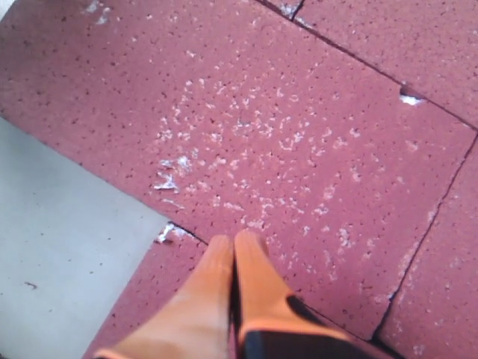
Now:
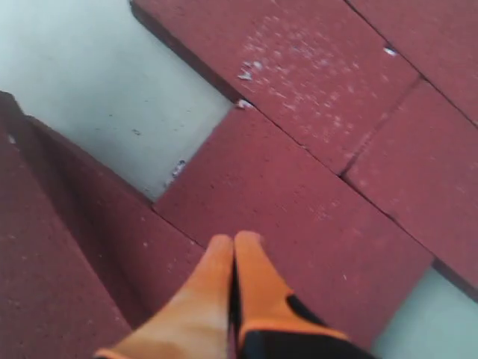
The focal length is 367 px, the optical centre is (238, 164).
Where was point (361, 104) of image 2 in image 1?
[376, 196]
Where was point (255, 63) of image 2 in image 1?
[179, 159]
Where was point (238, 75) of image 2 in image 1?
[154, 185]
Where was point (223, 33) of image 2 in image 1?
[119, 121]
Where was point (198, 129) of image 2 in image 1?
[124, 265]
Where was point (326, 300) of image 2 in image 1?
out of view
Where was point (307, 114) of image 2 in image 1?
[283, 231]
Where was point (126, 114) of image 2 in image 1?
[10, 261]
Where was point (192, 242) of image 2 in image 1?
out of view
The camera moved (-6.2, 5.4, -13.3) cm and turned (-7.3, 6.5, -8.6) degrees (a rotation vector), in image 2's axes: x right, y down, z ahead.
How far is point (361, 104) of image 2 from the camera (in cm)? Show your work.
In image 1: (376, 196)
Lens distortion: small
With the camera's turn undone = (376, 196) rotated by (7.3, -6.5, 8.6) degrees = (327, 165)
Shift in y = 165 - 104 = 61 px
Pixels from centre = 165 - 164 = 1 px
Depth = (focal length * move down - pixels from centre * move ahead) / shift = (367 * 5.4 - 1 * (-13.3)) / 61 = (1981.8 - (-13.3)) / 61 = 1995.1 / 61 = 32.7 cm
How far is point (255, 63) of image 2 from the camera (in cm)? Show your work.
In image 1: (179, 159)
Lens distortion: small
With the camera's turn undone = (179, 159) rotated by (7.3, -6.5, 8.6) degrees = (140, 99)
Shift in x = 140 - 255 = -115 px
Pixels from centre = 140 - 238 = -98 px
Depth = (focal length * move right - pixels from centre * move ahead) / shift = (367 * (-6.2) - (-98) * (-13.3)) / (-115) = (-2275.4 - 1303.4) / (-115) = -3578.8 / (-115) = 31.1 cm
